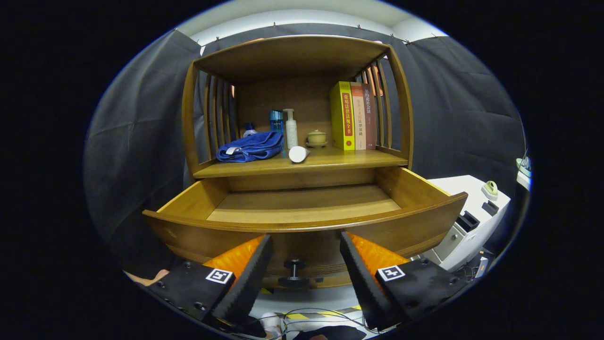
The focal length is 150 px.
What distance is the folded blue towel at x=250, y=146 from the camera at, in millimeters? 412 millimeters.
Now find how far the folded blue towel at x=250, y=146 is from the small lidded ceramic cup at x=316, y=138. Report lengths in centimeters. 25.4 centimeters.
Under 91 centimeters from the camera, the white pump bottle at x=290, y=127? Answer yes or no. Yes.
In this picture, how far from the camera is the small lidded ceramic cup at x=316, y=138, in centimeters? 55.6 centimeters.
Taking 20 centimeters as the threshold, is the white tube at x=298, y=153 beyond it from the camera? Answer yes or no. Yes.
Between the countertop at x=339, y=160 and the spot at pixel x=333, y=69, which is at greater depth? The spot at pixel x=333, y=69.
